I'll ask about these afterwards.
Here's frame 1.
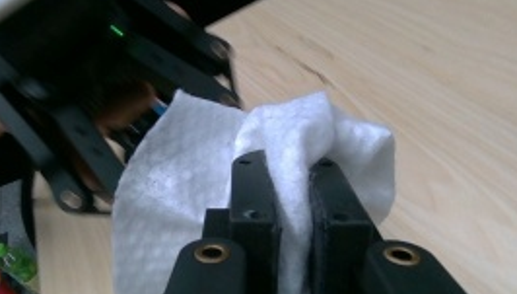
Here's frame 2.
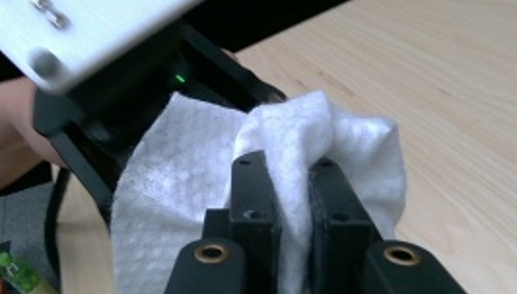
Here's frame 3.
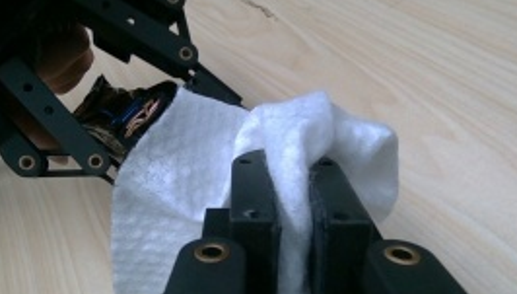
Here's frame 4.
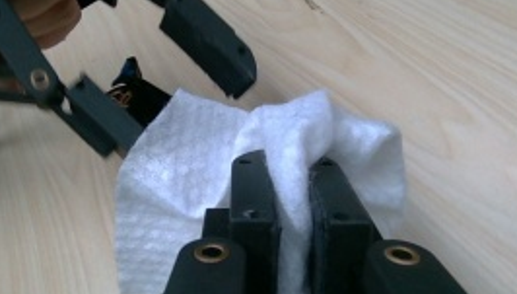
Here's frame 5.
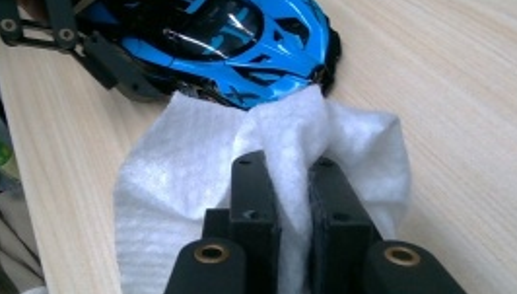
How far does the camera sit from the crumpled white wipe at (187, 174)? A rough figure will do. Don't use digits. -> Ten centimetres.
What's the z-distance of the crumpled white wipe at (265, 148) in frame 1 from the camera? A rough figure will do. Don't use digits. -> Ten centimetres.
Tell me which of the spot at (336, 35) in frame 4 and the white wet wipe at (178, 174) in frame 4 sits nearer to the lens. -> The white wet wipe at (178, 174) in frame 4.
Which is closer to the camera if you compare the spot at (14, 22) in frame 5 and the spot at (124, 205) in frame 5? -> The spot at (124, 205) in frame 5.
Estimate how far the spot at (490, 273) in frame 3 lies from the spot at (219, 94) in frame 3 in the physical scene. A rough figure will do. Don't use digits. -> Thirteen centimetres.
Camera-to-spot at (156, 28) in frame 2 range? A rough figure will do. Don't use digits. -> Eleven centimetres.
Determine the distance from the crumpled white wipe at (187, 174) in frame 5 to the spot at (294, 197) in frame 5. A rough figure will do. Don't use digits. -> Three centimetres.
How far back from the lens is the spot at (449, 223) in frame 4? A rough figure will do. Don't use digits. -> Seventeen centimetres.
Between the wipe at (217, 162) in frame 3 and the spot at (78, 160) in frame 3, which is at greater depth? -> The spot at (78, 160) in frame 3.
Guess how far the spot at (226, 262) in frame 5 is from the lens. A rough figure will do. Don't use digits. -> Seven centimetres.
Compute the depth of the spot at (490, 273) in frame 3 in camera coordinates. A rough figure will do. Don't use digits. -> Seventeen centimetres.
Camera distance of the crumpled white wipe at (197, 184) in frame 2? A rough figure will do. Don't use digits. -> Eleven centimetres.
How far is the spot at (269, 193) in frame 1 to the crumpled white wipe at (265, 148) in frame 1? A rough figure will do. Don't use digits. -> Two centimetres.
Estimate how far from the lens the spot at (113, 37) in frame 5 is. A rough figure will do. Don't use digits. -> Twenty centimetres.
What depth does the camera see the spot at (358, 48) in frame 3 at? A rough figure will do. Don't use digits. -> Twenty-eight centimetres.
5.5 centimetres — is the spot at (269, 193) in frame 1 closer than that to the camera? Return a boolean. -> False
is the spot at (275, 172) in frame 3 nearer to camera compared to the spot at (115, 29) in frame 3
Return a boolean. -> True
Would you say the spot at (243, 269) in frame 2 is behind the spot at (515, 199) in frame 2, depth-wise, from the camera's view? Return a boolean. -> False
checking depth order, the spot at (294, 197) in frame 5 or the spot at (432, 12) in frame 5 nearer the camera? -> The spot at (294, 197) in frame 5.
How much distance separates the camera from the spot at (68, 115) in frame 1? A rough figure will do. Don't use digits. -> Sixteen centimetres.
